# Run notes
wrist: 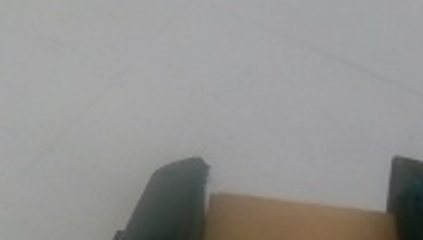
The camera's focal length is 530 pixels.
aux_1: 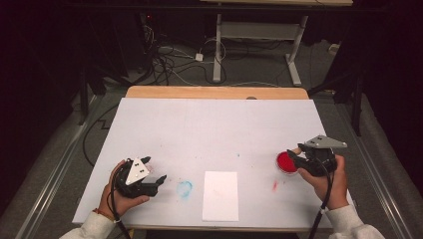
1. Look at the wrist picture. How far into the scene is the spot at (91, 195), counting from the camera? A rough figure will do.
I'd estimate 21 cm.
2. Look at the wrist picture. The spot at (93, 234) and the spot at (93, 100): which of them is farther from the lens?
The spot at (93, 100) is deeper.
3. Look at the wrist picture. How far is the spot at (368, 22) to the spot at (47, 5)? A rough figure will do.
It's about 16 cm.
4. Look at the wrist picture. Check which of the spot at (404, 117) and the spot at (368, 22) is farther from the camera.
It would be the spot at (368, 22).
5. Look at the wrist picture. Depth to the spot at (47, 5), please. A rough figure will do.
28 cm, roughly.
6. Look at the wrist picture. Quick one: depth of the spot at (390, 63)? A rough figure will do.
The depth is 27 cm.
